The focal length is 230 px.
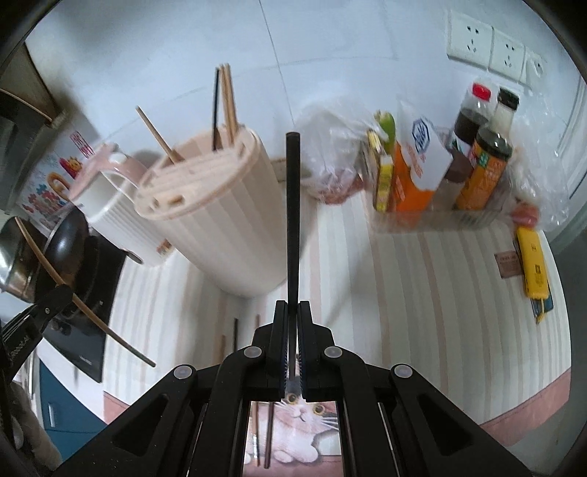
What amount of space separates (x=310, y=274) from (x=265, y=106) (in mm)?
280

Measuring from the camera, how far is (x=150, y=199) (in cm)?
18.4

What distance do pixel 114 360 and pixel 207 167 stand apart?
1.456 ft

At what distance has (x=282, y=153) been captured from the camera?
0.403 m

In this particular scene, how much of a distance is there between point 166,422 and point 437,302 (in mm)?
341

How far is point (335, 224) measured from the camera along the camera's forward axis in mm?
376

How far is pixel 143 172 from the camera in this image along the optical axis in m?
0.263

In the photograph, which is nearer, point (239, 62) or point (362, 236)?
point (239, 62)

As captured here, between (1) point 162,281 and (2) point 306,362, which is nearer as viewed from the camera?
(2) point 306,362

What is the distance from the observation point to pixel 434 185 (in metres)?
0.231

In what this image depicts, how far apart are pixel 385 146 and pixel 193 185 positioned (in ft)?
0.761

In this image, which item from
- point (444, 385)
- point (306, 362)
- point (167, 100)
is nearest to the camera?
point (306, 362)

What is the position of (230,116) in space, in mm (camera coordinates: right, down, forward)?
(-64, -136, 197)

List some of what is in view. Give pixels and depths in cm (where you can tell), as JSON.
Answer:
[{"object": "clear tray", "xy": [441, 219]}, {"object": "black chopstick", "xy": [292, 220], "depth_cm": 9.4}]

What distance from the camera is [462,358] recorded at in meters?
0.226

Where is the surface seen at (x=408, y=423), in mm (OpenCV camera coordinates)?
(31, 46, 41)

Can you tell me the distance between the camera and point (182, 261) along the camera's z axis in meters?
0.403

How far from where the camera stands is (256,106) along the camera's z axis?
12.24 inches
